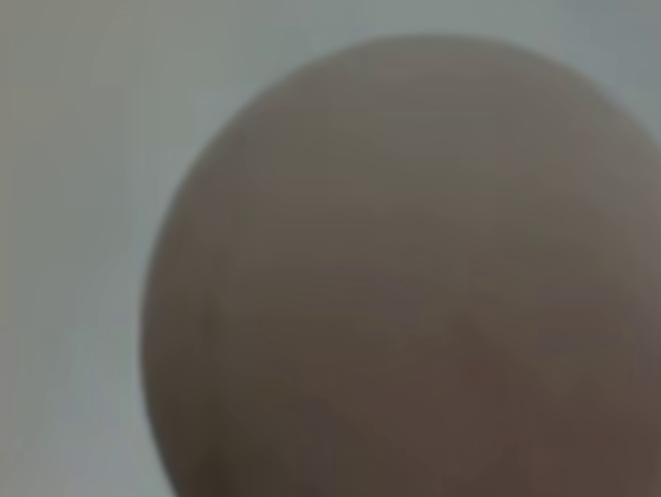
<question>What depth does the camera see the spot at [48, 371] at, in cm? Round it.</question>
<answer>30 centimeters.</answer>
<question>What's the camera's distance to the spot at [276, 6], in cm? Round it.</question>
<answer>30 centimeters.</answer>
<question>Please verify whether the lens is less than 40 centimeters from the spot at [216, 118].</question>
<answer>Yep.</answer>
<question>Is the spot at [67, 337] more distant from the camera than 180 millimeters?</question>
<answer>Yep.</answer>
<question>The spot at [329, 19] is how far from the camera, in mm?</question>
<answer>293 millimeters.</answer>
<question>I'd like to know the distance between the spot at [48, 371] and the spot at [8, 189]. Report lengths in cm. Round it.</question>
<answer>5 centimeters.</answer>
